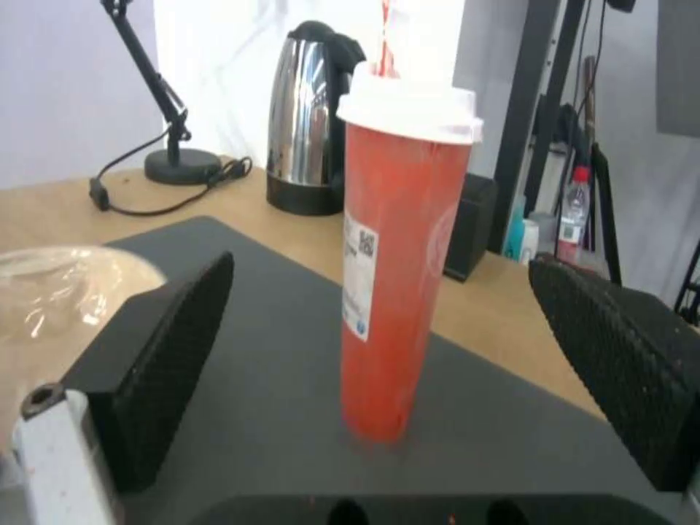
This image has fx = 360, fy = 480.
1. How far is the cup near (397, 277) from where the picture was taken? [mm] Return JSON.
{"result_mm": 217}
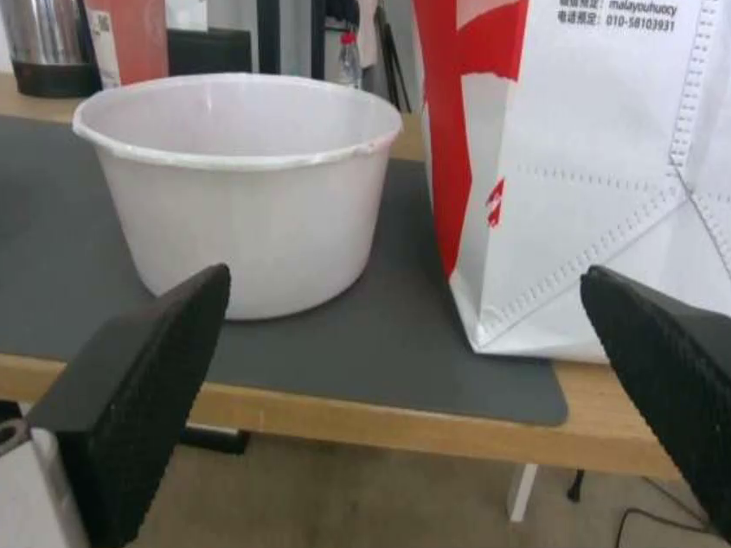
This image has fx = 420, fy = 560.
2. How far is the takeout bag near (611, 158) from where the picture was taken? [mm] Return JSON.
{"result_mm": 270}
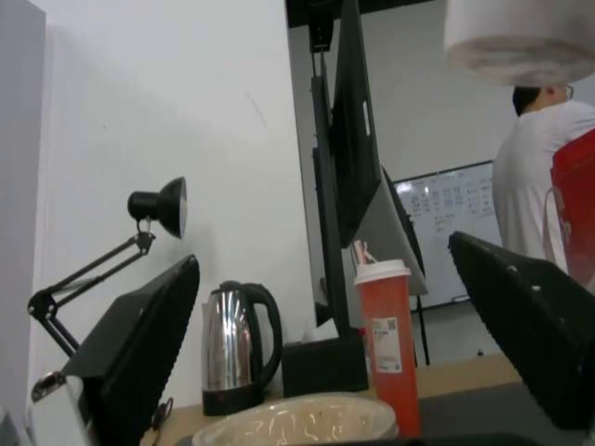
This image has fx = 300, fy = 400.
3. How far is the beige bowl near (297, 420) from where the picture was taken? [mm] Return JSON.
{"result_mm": 377}
